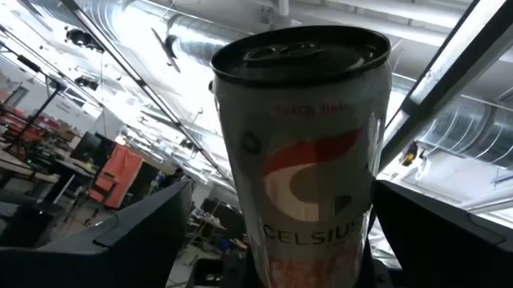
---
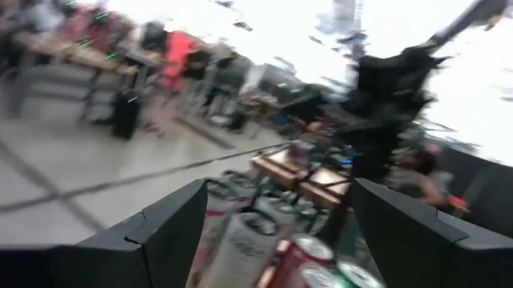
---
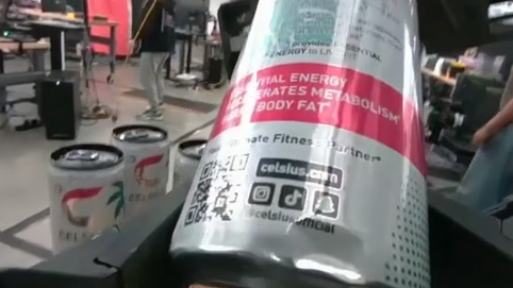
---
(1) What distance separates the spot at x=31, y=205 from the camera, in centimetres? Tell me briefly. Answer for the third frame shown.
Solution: 221.6 cm or so.
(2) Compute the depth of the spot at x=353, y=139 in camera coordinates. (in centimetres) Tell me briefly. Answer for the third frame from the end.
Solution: About 8.0 cm.
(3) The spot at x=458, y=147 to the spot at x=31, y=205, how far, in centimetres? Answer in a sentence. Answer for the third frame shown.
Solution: The distance is about 305.5 cm.
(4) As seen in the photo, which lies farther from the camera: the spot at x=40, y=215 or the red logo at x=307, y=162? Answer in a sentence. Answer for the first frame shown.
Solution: The spot at x=40, y=215 is the farther one.
